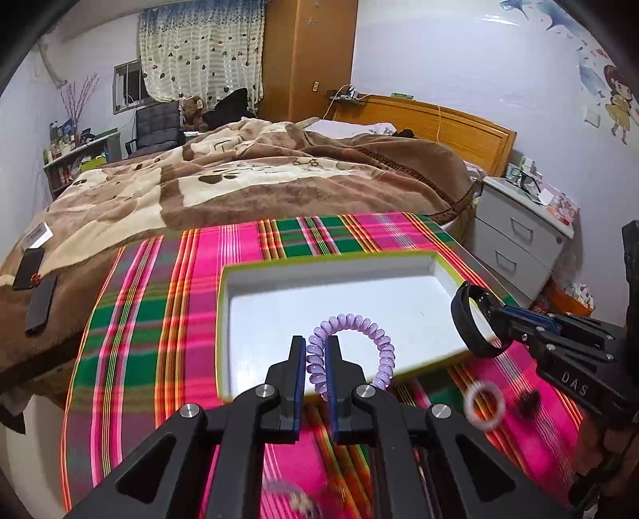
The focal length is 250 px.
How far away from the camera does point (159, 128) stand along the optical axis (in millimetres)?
1604

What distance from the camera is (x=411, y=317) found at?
25.9 centimetres

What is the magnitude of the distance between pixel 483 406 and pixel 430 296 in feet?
0.502

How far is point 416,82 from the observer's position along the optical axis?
112.9 cm

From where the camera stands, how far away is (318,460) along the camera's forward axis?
0.475 ft

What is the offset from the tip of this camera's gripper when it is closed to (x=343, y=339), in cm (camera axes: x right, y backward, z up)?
(2.6, -10.2, -2.4)

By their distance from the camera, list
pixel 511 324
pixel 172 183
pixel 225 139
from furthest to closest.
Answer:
pixel 225 139 → pixel 172 183 → pixel 511 324

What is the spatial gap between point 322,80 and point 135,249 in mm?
2005

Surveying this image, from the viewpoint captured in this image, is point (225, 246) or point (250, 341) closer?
point (250, 341)

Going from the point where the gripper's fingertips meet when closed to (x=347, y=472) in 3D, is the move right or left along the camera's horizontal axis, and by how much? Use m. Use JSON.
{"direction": "right", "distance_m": 0.023}

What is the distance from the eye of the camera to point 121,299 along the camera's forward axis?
23.6cm

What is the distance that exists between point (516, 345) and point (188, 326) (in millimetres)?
395

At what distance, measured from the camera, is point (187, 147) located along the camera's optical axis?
95.0 centimetres

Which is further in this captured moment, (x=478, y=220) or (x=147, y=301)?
(x=478, y=220)

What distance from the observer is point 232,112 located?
1854 millimetres

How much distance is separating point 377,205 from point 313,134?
98.6cm

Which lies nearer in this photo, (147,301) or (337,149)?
(147,301)

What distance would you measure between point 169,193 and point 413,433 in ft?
2.566

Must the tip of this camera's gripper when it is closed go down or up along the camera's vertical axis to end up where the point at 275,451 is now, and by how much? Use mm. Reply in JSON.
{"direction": "down", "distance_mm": 93}

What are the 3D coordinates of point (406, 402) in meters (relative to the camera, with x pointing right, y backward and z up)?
(0.078, -0.185, -0.108)

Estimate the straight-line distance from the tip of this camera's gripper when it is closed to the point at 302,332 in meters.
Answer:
0.107

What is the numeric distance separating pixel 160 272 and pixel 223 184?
46.5cm

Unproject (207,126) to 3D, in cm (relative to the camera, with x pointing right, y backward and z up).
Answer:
(-96.2, -169.6, 134.5)

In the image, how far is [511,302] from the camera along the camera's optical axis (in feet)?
0.964

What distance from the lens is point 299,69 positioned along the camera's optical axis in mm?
1383

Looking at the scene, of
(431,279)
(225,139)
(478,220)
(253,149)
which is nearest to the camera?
(431,279)

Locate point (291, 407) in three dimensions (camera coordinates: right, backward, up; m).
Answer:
(-0.008, -0.073, -0.042)
